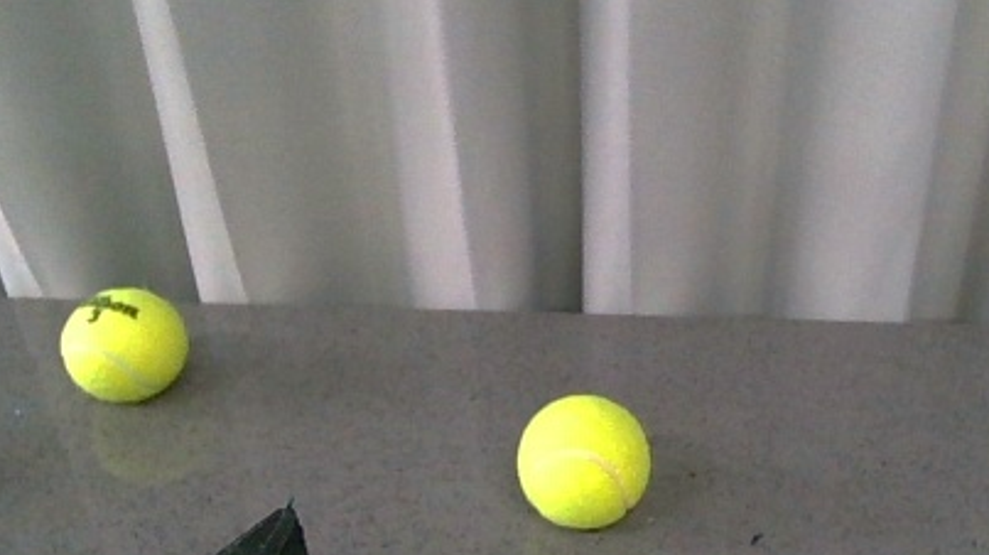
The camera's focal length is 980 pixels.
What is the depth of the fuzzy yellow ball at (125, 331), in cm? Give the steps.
Physical span ~ 6.8 cm
Endpoints: (125, 288), (125, 401)
Apparent span = 401 - 288 = 113 px
Depth = focal length * physical span / apparent span = 980 * 6.8 / 113 = 59.0 cm
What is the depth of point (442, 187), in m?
0.66
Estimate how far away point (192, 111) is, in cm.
61.5
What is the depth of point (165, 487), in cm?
53.1
